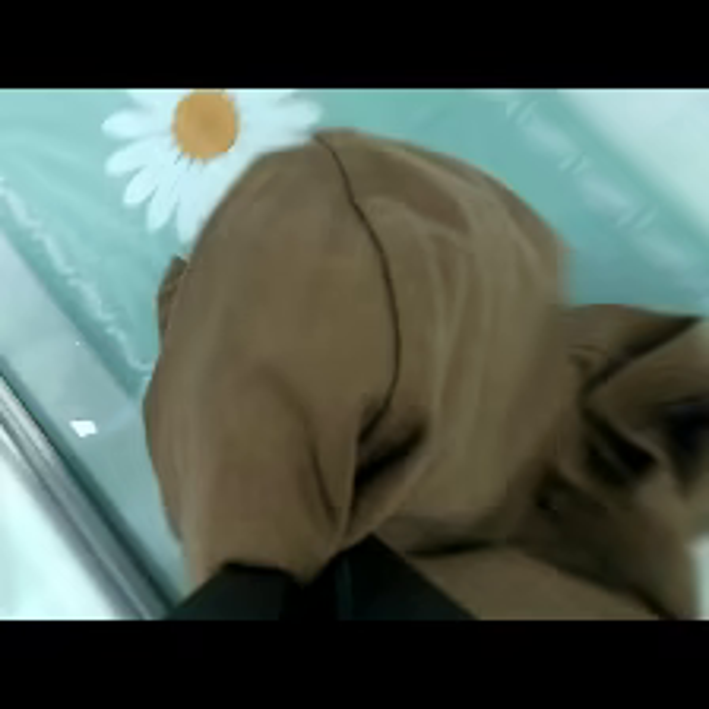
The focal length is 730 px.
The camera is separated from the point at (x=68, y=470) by 16.9 in.
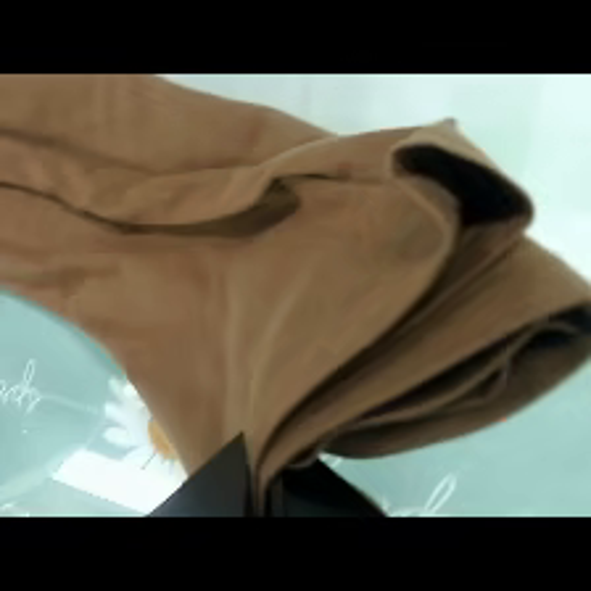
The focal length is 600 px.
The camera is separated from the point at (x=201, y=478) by 6.0 in.
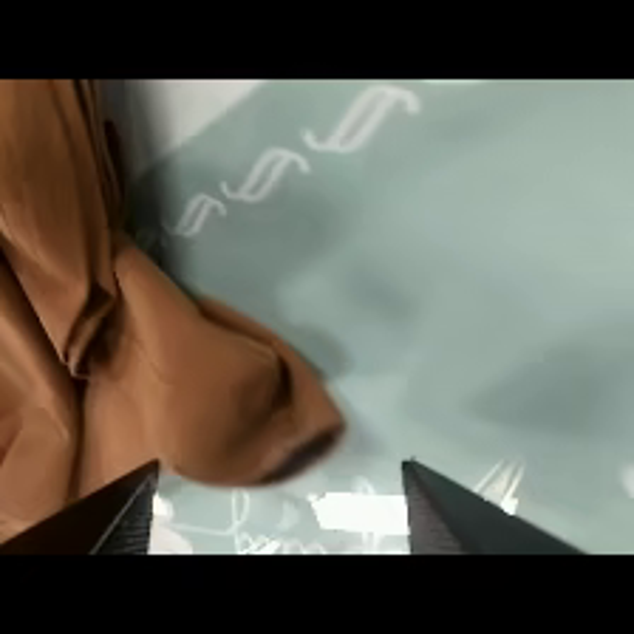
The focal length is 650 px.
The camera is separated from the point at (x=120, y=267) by 8.4 in.
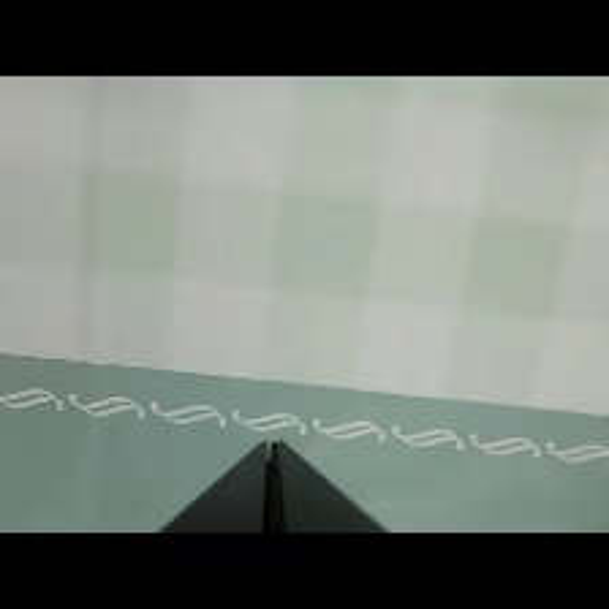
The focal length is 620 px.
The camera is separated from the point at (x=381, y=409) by 11.4 in.
